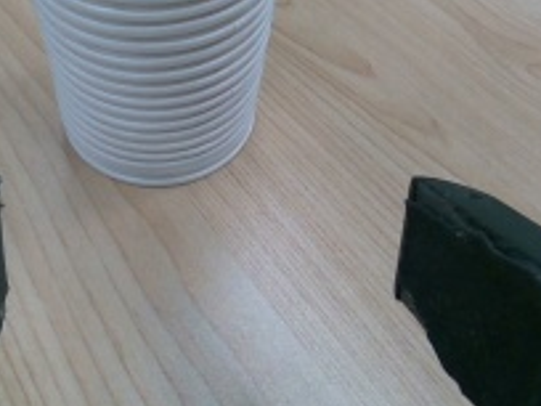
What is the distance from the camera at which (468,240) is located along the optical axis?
0.086 metres

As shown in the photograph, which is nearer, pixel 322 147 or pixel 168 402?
pixel 168 402

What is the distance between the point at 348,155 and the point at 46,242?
0.111 m

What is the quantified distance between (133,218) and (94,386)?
0.185 ft

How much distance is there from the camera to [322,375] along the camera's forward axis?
6.90 inches

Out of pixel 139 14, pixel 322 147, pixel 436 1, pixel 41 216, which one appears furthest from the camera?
pixel 436 1

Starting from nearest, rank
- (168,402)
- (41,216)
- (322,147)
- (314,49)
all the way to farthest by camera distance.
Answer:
1. (168,402)
2. (41,216)
3. (322,147)
4. (314,49)

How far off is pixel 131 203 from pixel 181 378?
6.2 cm

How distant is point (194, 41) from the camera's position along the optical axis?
5.88 inches

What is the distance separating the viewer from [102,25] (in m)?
0.141

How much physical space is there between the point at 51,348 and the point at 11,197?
0.057 meters

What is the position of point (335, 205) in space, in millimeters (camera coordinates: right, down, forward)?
(21, 1, 206)

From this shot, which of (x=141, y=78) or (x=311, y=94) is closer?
(x=141, y=78)

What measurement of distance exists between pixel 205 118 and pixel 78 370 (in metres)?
0.085

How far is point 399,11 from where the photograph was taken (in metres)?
0.260

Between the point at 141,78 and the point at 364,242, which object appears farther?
the point at 364,242

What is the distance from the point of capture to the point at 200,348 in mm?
173

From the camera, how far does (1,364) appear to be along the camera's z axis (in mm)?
161

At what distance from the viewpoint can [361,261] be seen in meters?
0.196

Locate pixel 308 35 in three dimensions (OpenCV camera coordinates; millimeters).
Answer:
(15, -70, 247)

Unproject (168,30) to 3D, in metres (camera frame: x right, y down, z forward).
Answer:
(-0.026, -0.044, 0.144)

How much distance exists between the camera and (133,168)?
193 mm
